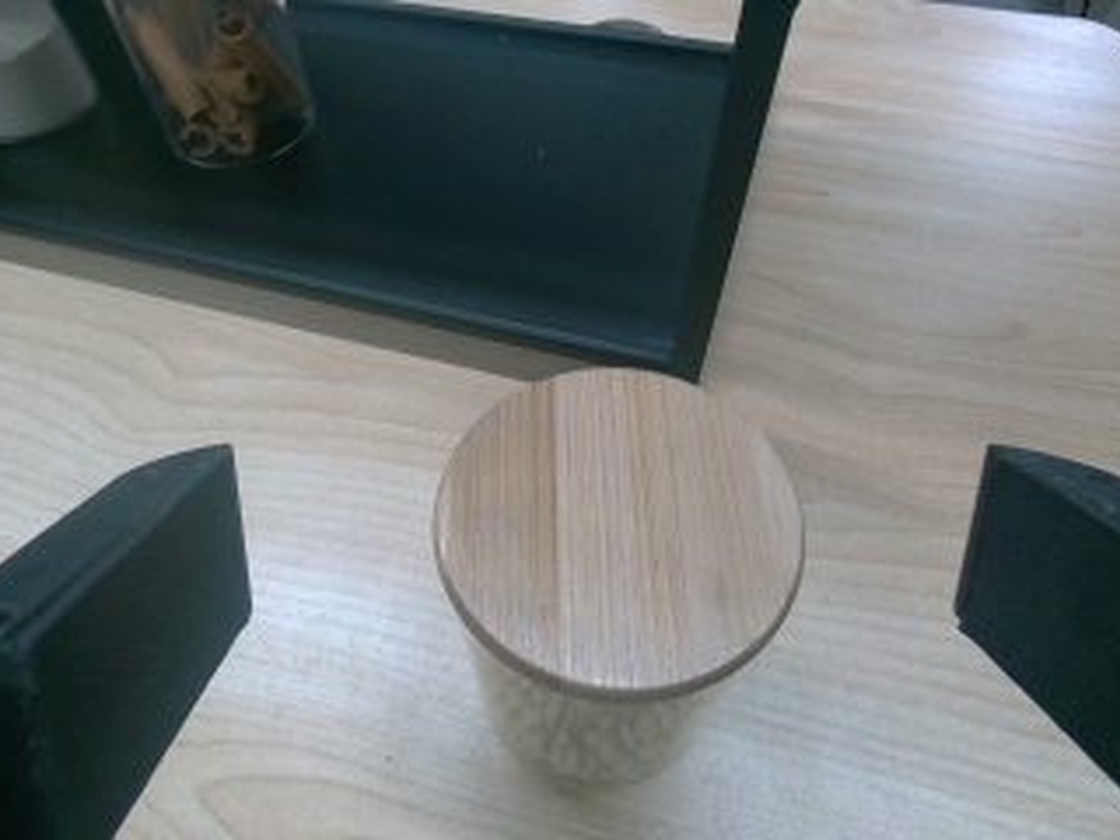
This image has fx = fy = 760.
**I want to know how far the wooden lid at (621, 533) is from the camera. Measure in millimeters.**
around 136 mm

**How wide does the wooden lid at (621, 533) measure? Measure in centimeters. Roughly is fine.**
around 6 cm

